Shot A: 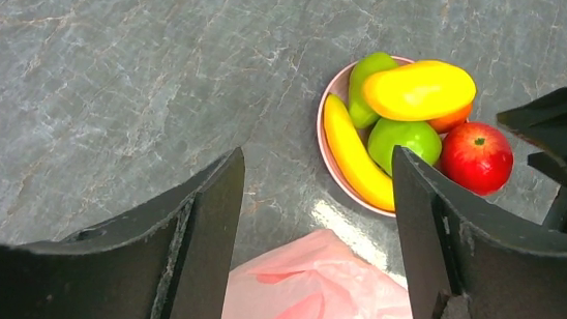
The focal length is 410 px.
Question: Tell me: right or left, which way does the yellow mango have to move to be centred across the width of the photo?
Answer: left

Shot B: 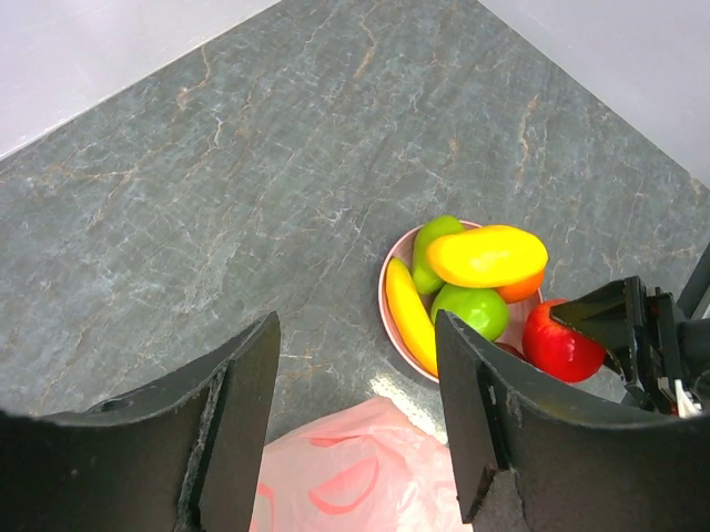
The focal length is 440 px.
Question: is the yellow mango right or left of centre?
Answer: right

